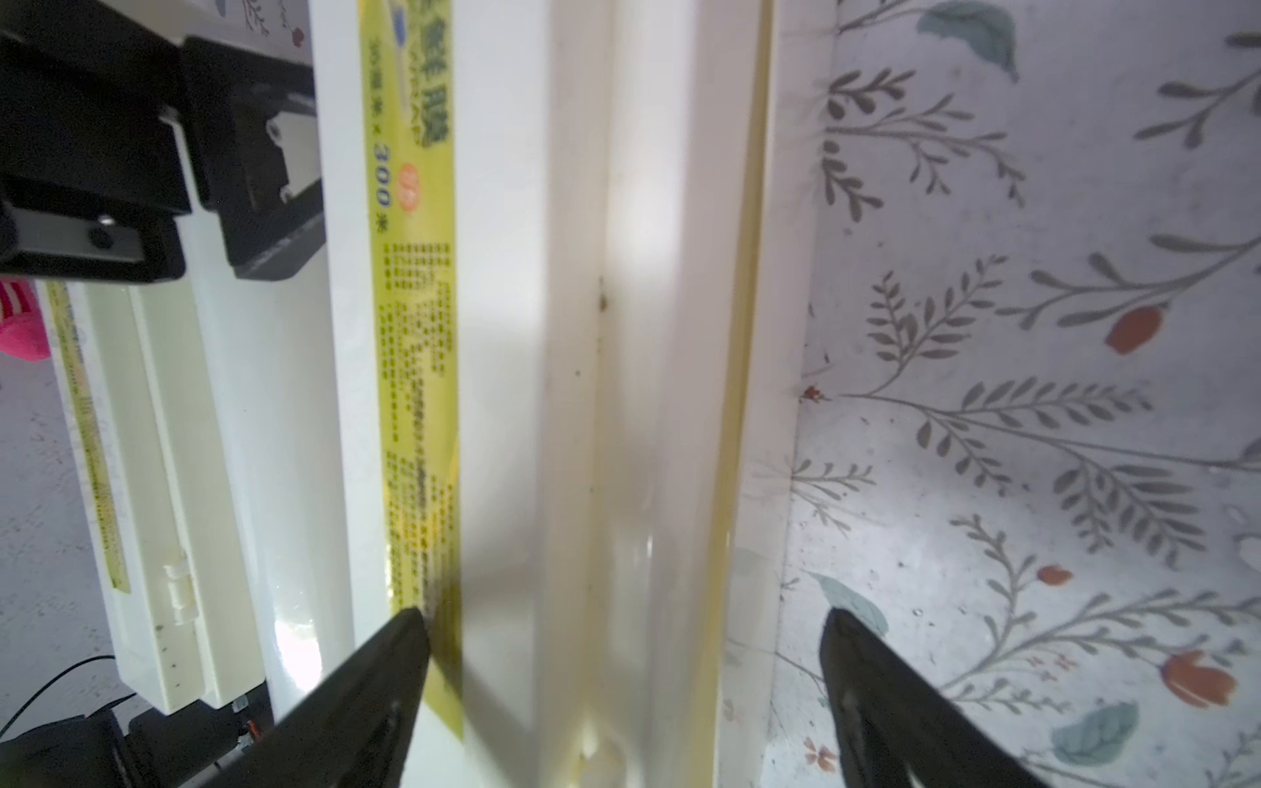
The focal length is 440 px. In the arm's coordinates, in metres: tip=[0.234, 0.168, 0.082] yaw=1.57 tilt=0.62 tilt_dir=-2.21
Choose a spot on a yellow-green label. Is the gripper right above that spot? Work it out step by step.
Yellow-green label: pixel (404, 31)
Spot straight below the gripper: (728, 516)
Gap right in the picture ~ -0.032 m
Gap up in the picture ~ 0.110 m
Picture right, in the arm's axes = (cos(yaw), sin(yaw)) = (cos(1.57), sin(1.57)) = (0.001, 1.000)
Picture up, in the arm's axes = (-sin(yaw), cos(yaw)) = (-1.000, 0.001)
Move = gap right * picture right + gap up * picture up = -0.032 * (0.001, 1.000) + 0.110 * (-1.000, 0.001) = (-0.110, -0.032) m
Goal = tip + move = (0.234, 0.168) + (-0.110, -0.032) = (0.124, 0.136) m
Length of the move = sqrt((-0.110)**2 + (-0.032)**2) = 0.115 m
Lined up (within 0.02 m)? 0.115 >= 0.02, so no
